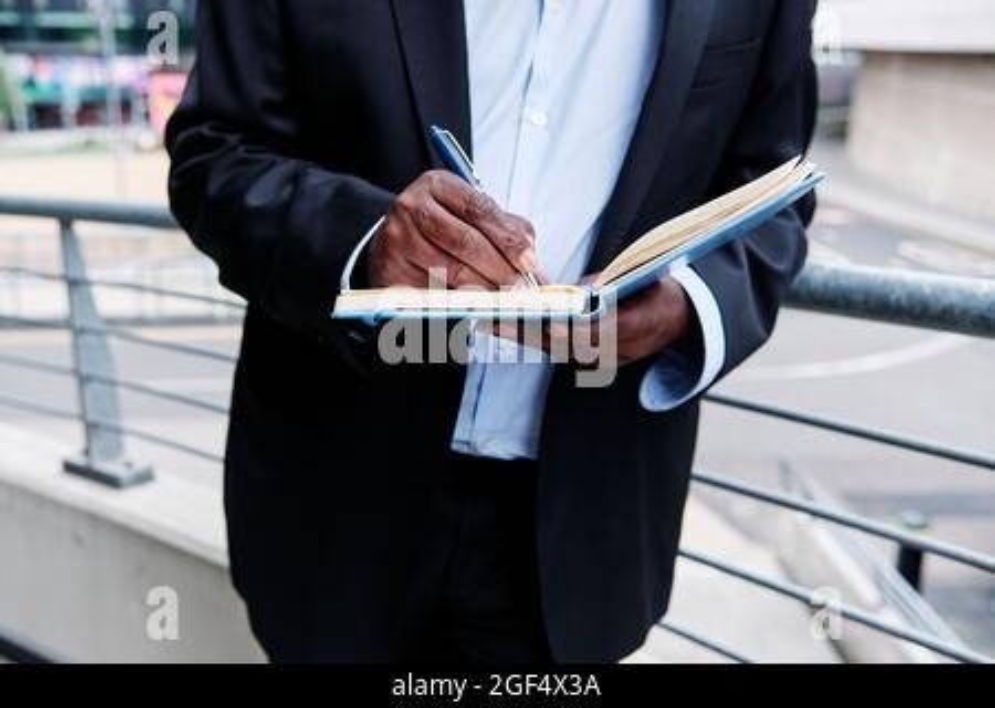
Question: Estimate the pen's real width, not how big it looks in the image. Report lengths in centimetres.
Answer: 1.1 cm

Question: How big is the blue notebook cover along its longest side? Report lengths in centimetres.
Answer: 27.6 cm

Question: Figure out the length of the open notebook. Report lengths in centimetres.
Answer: 26.9 cm

